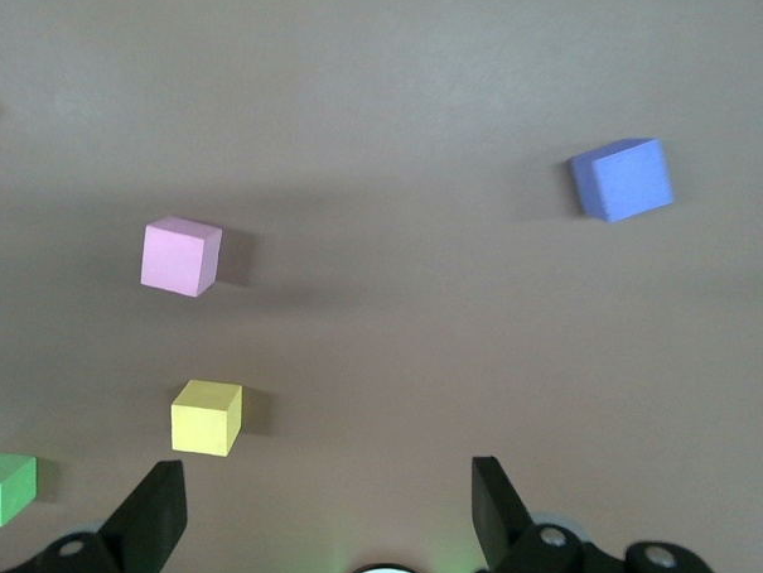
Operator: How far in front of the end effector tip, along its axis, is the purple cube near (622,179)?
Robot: Approx. 29.1 cm
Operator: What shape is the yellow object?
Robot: It is shaped like a cube.
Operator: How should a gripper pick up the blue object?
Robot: Line the fingers up with two opposite flat sides and close them gently before lifting.
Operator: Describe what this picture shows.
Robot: Four colored blocks in blue, pinkish purple, yellow and green sit spread out on a plain grayish-brown surface, with two black gripper fingers visible at the bottom edge.
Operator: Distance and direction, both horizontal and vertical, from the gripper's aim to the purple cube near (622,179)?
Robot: 24.9 cm right, 12.4 cm up
